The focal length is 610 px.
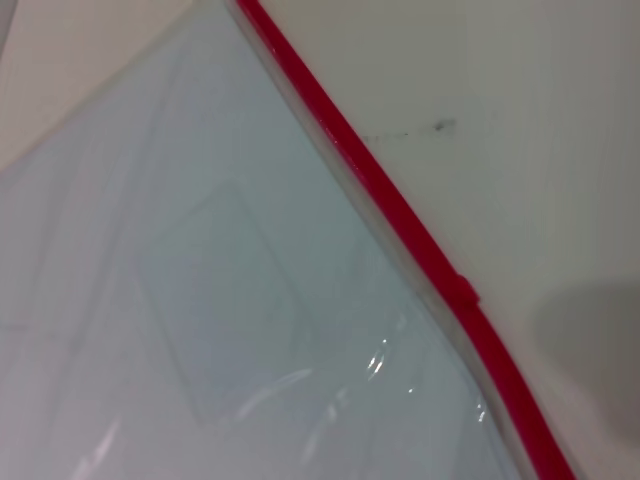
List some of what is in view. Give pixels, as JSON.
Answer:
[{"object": "zipper", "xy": [400, 214]}]

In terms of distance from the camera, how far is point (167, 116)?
0.306 metres

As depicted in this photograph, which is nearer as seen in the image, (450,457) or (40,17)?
(450,457)

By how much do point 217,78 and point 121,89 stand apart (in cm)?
6.3

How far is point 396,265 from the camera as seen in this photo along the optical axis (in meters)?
0.227

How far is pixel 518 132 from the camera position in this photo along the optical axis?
0.220m

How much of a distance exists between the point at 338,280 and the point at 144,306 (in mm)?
95

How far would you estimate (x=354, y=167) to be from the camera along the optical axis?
0.812 feet

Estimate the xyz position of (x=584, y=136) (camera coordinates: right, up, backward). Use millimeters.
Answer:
(92, 36, -210)

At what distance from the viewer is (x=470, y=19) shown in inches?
9.62

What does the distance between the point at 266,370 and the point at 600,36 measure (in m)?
0.173

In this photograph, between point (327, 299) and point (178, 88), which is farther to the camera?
point (178, 88)

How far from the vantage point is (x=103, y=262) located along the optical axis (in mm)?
294

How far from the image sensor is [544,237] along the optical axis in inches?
8.07

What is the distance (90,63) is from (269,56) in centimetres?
12.1

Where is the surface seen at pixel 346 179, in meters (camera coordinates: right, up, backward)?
(0.014, 0.026, -0.248)

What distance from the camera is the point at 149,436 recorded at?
0.253 metres
